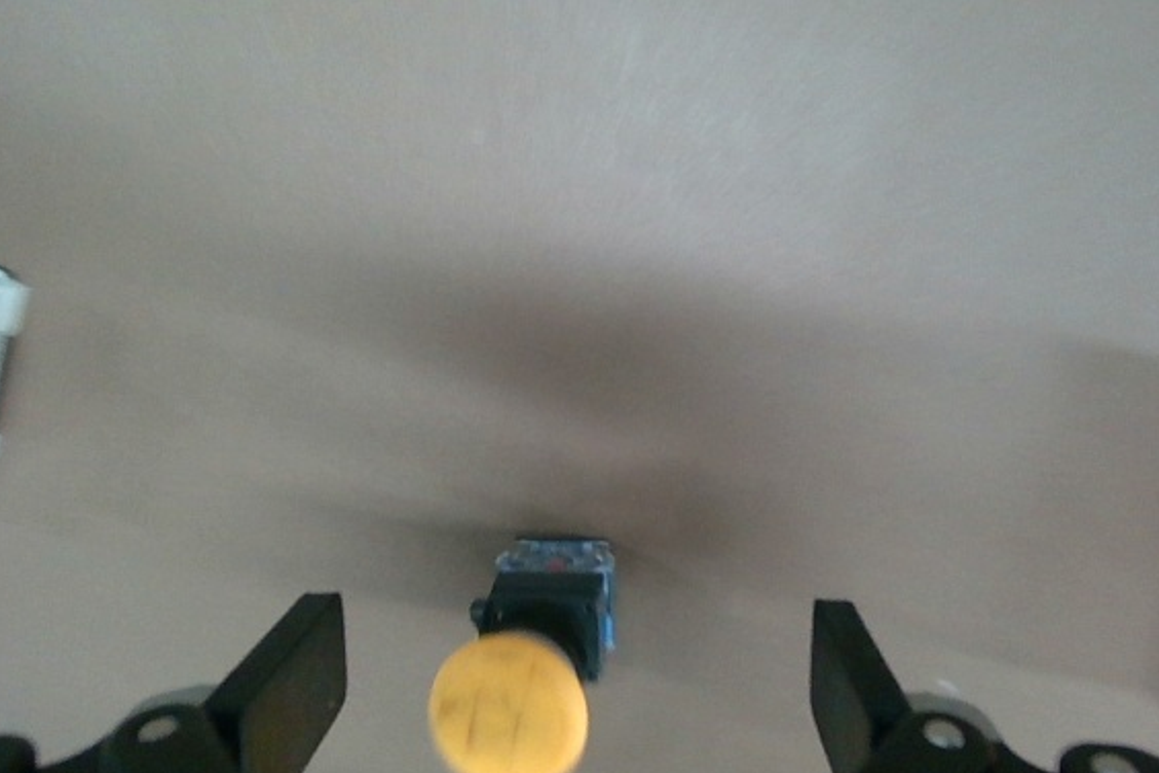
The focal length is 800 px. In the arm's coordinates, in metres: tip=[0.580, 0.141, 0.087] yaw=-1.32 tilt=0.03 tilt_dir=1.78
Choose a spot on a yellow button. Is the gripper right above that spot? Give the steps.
Yellow button: at (508, 716)
Where the gripper would land: (610, 482)
Offset right in the picture ≈ -0.020 m
Offset up in the picture ≈ -0.032 m
Picture right, in the arm's axes = (cos(yaw), sin(yaw)) = (cos(-1.32), sin(-1.32)) = (0.248, -0.969)
Picture up, in the arm's axes = (-sin(yaw), cos(yaw)) = (0.969, 0.248)
Move = offset right × picture right + offset up × picture up = -0.020 × (0.248, -0.969) + (-0.032) × (0.969, 0.248) = (-0.036, 0.011) m
New position = tip + move = (0.580, 0.141) + (-0.036, 0.011) = (0.544, 0.152) m
Distance to move = √((-0.036)² + 0.011²) = 0.038 m
Lined up (within 0.02 m)? 0.038 ≥ 0.02, so no
